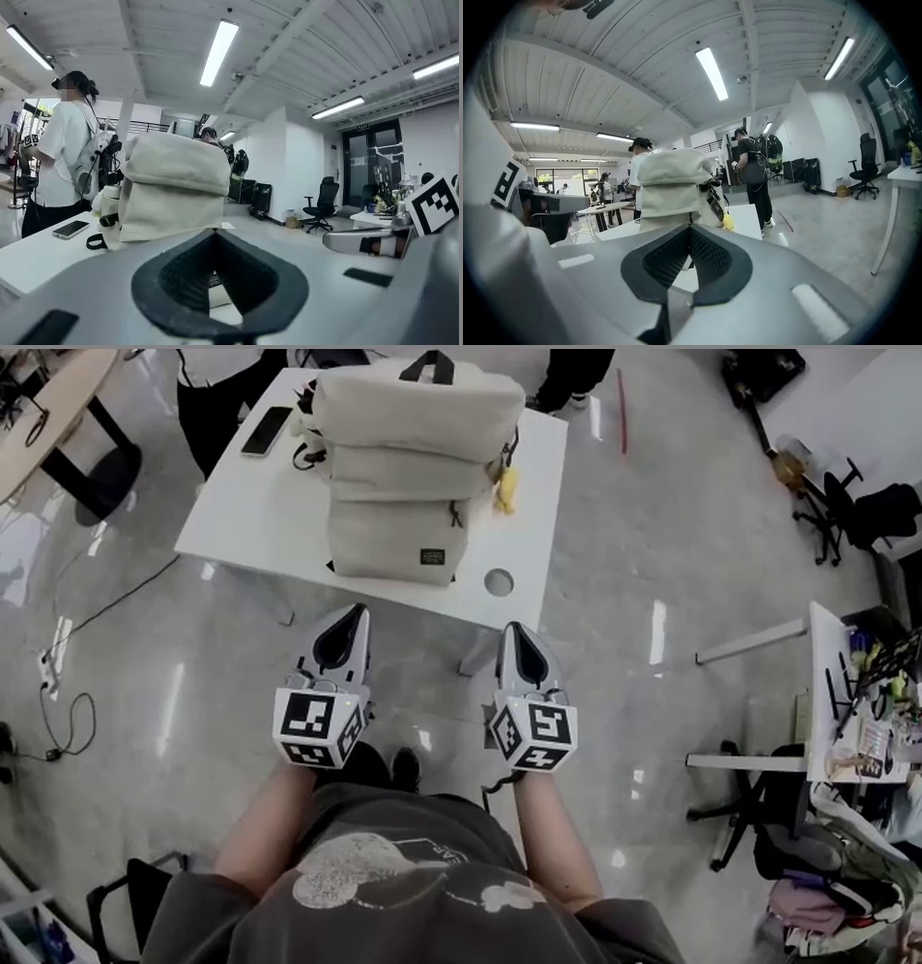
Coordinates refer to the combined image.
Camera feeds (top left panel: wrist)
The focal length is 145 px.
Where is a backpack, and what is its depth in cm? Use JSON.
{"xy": [172, 190], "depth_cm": 32.9}
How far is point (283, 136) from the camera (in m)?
3.235
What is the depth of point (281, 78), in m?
2.448
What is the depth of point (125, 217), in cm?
27.4
